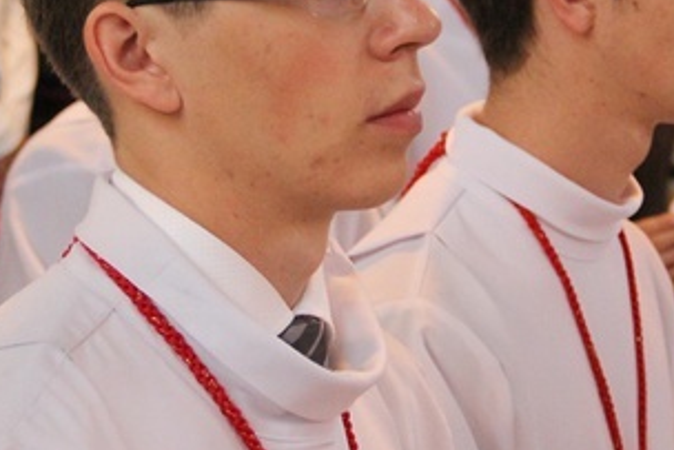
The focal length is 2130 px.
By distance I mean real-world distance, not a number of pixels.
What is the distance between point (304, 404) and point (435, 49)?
2373 mm

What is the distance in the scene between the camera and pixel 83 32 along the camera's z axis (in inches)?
72.2

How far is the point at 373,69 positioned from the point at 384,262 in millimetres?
717

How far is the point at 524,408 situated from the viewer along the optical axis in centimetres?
247

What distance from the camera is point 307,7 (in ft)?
5.83

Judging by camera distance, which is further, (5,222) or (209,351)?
(5,222)

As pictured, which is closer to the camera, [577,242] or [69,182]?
[577,242]

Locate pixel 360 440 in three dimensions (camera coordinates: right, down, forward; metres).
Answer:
(0.02, 0.19, 1.89)

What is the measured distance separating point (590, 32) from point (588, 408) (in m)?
0.46

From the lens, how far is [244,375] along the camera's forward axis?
1749 millimetres

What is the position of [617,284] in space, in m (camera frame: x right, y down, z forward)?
(0.34, 0.07, 2.62)

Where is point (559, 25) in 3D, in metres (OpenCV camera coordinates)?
(0.27, -0.25, 2.61)

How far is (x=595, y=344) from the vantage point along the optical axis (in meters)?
2.55

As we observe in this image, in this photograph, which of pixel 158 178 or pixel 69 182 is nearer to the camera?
pixel 158 178

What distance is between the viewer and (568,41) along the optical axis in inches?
102

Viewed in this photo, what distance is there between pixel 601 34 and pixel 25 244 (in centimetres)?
145

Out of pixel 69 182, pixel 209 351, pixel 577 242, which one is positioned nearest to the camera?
pixel 209 351

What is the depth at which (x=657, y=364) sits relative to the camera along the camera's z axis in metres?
2.61

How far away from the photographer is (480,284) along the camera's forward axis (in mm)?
2485

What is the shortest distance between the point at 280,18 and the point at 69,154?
199 cm

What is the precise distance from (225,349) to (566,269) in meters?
0.88

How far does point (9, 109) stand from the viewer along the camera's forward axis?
5828 mm

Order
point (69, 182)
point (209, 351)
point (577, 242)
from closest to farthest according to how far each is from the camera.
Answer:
point (209, 351), point (577, 242), point (69, 182)
